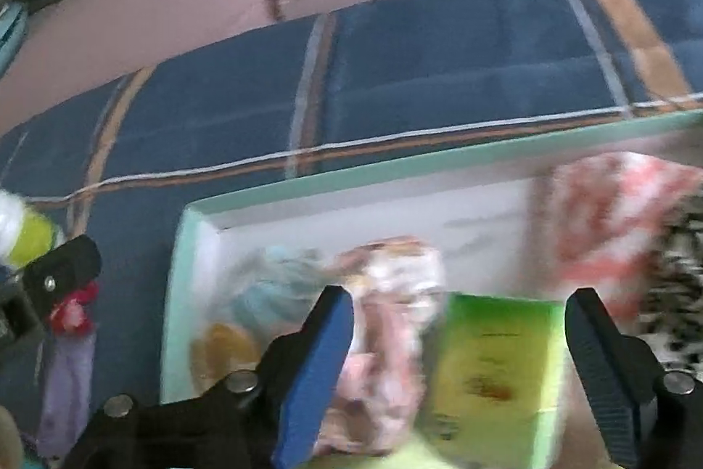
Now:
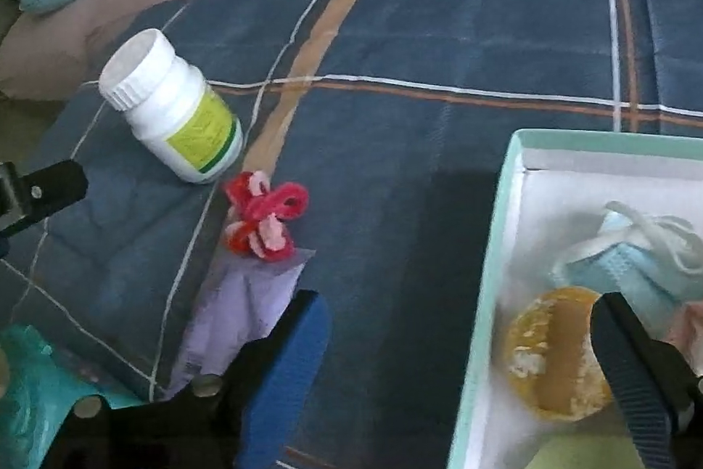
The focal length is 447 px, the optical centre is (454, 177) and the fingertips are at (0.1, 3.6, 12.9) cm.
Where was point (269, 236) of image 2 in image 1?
[71, 317]
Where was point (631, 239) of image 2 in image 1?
[261, 278]
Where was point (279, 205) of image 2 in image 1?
[78, 293]
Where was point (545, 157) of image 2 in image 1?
[230, 217]
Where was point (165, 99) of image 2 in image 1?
out of view
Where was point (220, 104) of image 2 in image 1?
[41, 220]
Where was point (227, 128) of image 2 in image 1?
[48, 238]
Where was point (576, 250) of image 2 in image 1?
[231, 293]
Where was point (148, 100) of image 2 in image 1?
out of view
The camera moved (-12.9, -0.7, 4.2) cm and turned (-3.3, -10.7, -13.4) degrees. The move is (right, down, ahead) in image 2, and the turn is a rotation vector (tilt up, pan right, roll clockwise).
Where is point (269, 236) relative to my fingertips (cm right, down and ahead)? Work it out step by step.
In image 1: (71, 317)
Lens distortion: too large to triangulate
Estimated depth ~ 20.6 cm
Right of the camera ~ -9.1 cm
Down from the camera ~ 2.9 cm
From the fingertips = (right, down, depth) - fingertips = (-9.1, 2.9, 20.6) - (0.1, 3.6, 12.9) = (-9.2, -0.7, 7.7) cm
Between the fingers? no
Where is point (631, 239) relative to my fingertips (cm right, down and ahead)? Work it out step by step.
In image 1: (261, 278)
Lens distortion: too large to triangulate
Estimated depth ~ 16.5 cm
Right of the camera ~ 6.9 cm
Down from the camera ~ 2.4 cm
From the fingertips = (right, down, depth) - fingertips = (6.9, 2.4, 16.5) - (0.1, 3.6, 12.9) = (6.8, -1.2, 3.6) cm
Between the fingers? no
